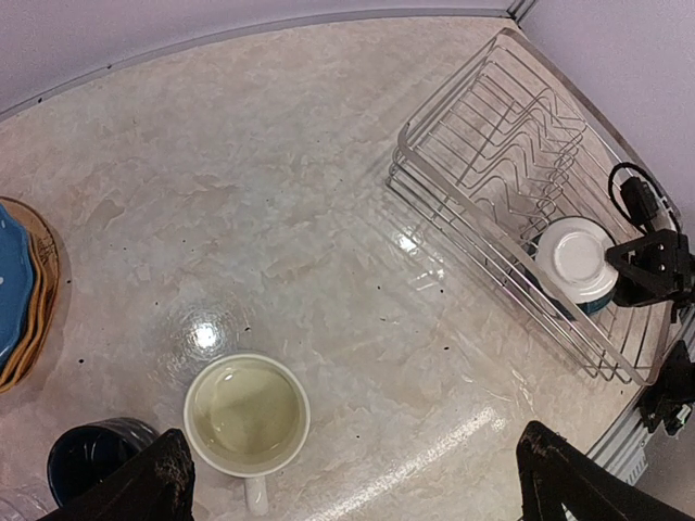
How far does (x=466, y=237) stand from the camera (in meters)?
0.436

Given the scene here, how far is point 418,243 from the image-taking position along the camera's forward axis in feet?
1.364

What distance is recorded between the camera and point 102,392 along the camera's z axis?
0.288 meters

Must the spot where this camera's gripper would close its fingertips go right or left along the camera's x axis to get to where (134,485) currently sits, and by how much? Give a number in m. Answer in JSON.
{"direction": "left", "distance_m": 0.048}

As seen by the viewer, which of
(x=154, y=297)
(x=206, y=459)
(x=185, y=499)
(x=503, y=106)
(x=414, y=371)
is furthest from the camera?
(x=503, y=106)

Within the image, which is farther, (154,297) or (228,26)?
(228,26)

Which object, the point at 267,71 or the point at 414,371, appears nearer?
the point at 414,371

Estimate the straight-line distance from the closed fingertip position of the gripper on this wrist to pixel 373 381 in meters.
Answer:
0.275

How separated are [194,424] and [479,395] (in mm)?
290

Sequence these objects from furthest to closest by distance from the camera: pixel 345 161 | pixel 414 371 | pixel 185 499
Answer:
1. pixel 345 161
2. pixel 414 371
3. pixel 185 499

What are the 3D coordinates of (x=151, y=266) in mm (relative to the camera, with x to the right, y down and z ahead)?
(-188, 5, 334)

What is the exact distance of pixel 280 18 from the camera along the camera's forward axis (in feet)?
1.567

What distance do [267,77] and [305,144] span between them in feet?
0.360

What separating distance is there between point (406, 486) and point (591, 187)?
52.7cm

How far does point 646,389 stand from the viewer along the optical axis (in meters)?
0.460

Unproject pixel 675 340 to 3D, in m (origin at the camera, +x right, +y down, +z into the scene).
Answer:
(0.603, 0.146, 0.516)

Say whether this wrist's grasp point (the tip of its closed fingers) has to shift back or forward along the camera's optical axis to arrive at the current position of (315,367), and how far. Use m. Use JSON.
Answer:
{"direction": "forward", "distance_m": 0.256}

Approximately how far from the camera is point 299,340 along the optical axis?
35.3cm

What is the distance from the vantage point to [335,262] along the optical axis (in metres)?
0.384

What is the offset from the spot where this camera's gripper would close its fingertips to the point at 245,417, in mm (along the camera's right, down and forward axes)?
(-93, 89, 222)

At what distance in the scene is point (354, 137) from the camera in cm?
43.4

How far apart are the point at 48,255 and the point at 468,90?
565mm

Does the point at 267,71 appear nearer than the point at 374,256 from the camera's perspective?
No

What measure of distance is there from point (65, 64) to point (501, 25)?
73.8 cm

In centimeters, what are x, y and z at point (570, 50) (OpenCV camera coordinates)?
(46.0, -43.7, 62.0)

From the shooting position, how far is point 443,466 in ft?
1.154

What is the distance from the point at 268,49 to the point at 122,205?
273 mm
